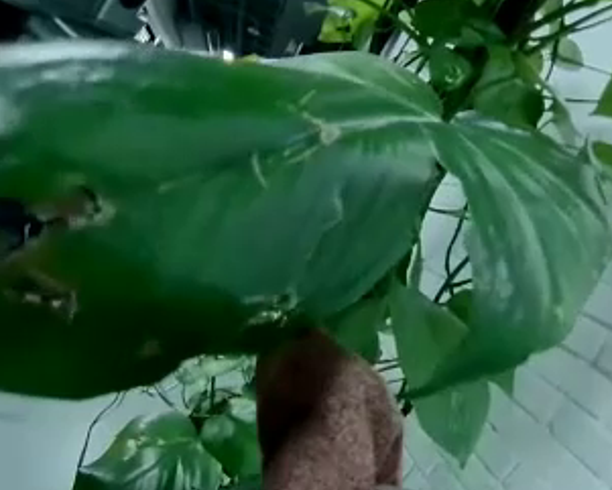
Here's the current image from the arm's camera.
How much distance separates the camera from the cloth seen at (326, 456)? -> 7.2cm
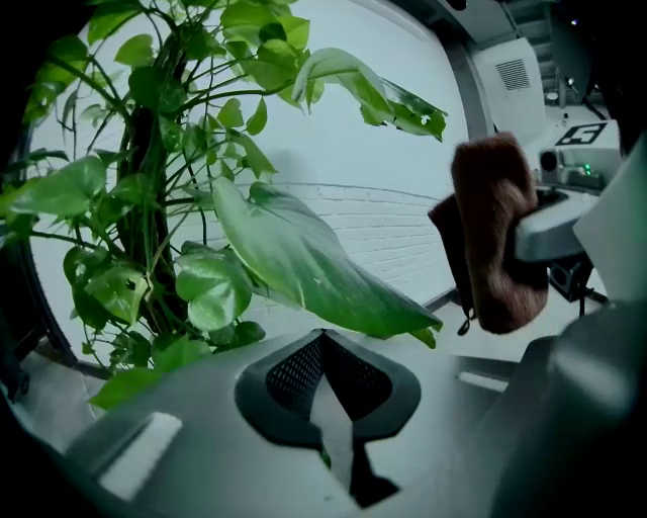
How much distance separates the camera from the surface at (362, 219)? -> 70.3cm
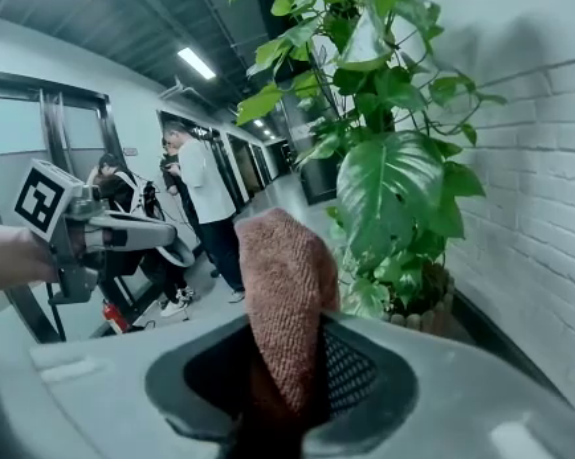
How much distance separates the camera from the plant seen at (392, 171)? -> 30.7cm
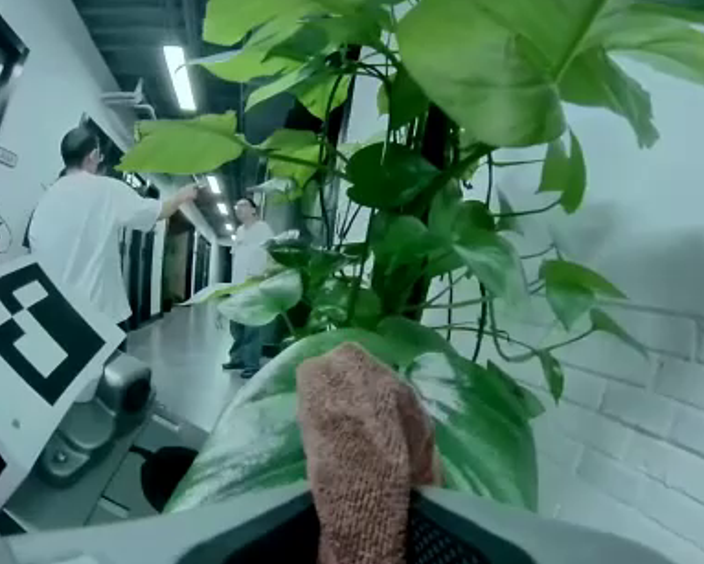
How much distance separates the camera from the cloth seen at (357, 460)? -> 7.5cm
